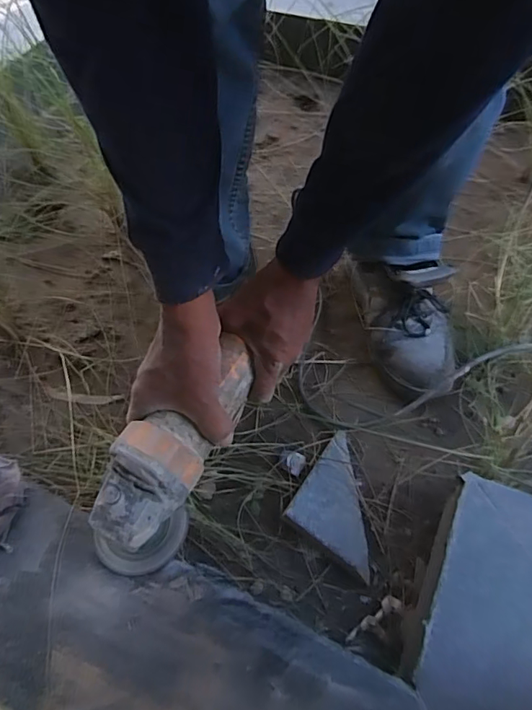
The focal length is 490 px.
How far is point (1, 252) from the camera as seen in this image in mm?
819

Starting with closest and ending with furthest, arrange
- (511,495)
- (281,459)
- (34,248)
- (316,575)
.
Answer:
(511,495) → (316,575) → (281,459) → (34,248)

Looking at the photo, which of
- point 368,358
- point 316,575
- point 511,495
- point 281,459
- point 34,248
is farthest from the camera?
point 34,248

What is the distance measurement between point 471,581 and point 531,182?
0.722 metres

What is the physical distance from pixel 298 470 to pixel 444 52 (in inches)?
17.44

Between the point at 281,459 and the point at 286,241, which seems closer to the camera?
the point at 286,241

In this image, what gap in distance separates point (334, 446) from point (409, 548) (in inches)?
5.39

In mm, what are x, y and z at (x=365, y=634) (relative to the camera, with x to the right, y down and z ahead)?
(98, 276, 482)

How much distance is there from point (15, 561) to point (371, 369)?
1.510 ft

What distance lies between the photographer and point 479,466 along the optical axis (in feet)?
1.604

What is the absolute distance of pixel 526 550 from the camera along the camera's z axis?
41.9 centimetres

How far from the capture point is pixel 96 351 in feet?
2.280

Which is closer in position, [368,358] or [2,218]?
[368,358]

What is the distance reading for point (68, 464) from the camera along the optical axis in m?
0.592

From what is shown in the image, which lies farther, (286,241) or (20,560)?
(20,560)

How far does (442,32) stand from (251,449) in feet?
1.421

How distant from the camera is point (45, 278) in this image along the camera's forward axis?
0.793 m

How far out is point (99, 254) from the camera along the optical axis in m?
0.812

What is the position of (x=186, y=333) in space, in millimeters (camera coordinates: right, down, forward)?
(-63, -17, 388)

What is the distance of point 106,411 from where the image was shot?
2.107ft

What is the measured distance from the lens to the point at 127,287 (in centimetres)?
76.7

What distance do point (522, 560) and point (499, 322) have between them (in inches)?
12.13

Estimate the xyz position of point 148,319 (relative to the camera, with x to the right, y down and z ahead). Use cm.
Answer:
(-17.8, -5.4, 73.6)
